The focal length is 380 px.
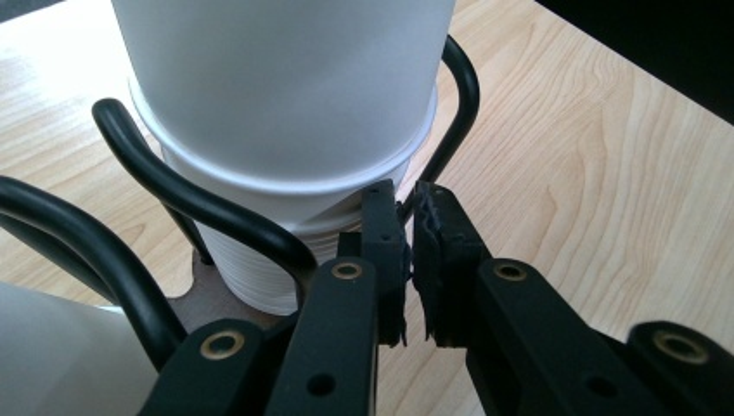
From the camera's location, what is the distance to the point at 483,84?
0.305 m

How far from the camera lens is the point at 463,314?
0.262 feet

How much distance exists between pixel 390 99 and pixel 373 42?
0.015m

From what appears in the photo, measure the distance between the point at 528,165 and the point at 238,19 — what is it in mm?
250

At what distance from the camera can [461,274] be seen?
0.252 feet

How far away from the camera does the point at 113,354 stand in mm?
84

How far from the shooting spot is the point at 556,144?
11.22 inches

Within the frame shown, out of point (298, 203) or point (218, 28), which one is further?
point (298, 203)

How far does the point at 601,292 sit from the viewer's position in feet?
0.753

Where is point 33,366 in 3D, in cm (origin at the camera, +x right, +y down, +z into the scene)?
(-5.2, 2.5, 5.9)

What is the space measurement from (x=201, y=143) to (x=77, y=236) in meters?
0.027

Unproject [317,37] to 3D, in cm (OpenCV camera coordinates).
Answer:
(-0.9, -2.9, 6.4)

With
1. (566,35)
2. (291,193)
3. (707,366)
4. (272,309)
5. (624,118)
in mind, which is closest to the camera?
(707,366)

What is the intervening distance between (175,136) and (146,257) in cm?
14.5

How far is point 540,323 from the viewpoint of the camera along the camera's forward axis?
0.189 feet

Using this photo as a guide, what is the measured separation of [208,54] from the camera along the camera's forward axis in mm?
66

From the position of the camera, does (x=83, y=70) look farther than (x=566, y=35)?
No
